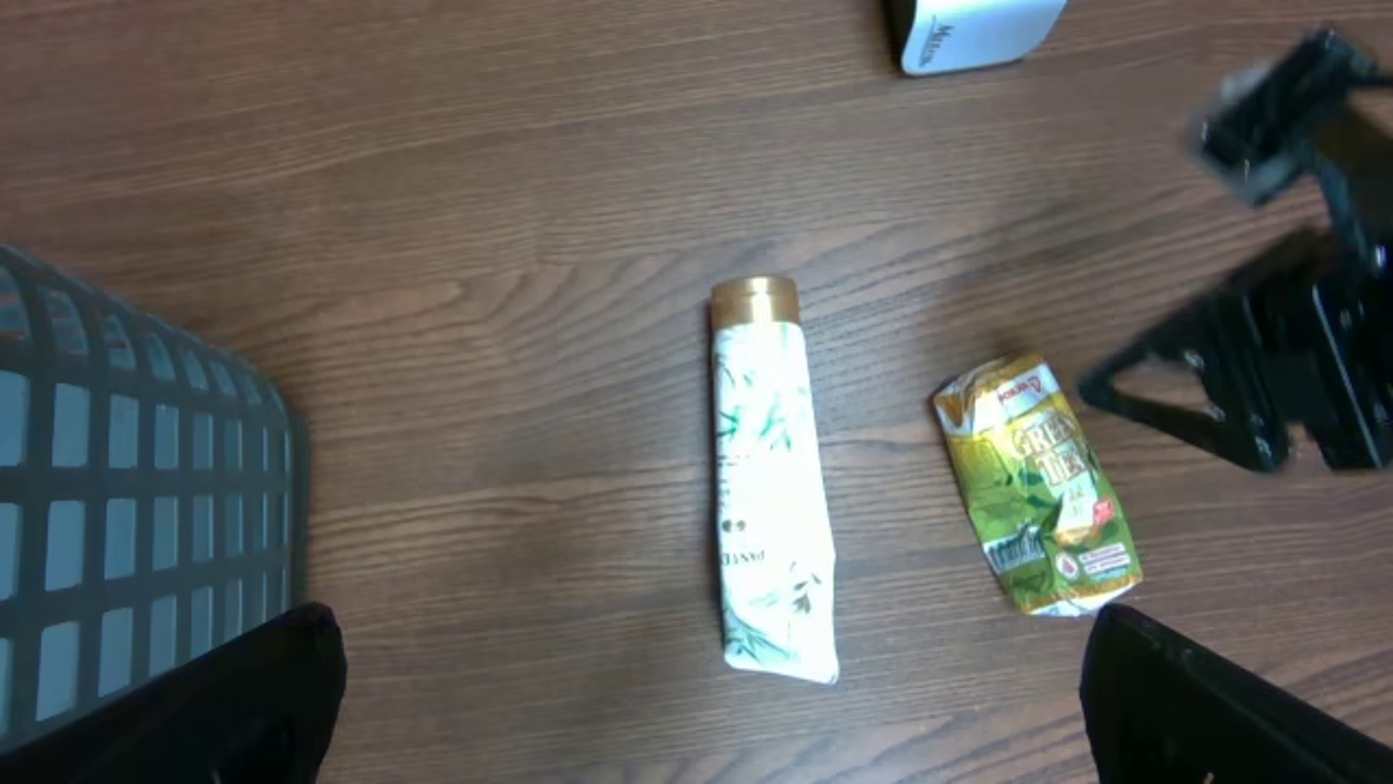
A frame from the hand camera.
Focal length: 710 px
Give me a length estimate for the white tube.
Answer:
around 20 cm
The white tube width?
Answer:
Close to 5 cm.
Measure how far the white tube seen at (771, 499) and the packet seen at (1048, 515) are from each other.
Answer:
14 cm
